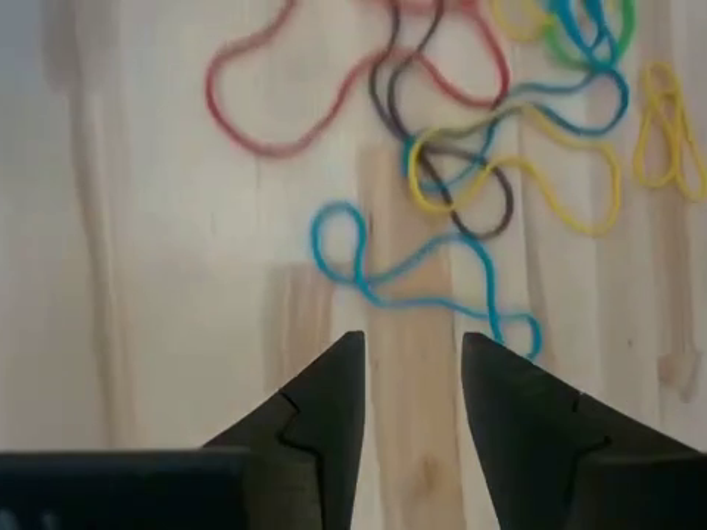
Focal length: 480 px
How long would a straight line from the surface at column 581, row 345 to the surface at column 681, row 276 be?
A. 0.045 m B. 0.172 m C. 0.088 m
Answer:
C
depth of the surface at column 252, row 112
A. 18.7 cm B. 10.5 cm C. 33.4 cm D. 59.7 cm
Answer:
A
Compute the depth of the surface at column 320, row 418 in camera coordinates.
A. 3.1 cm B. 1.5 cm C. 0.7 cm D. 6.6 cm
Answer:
D
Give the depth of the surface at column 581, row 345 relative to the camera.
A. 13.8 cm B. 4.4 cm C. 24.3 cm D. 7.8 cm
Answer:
C
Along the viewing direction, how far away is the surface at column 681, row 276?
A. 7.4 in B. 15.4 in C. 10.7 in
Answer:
C
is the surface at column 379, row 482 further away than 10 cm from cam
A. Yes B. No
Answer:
A
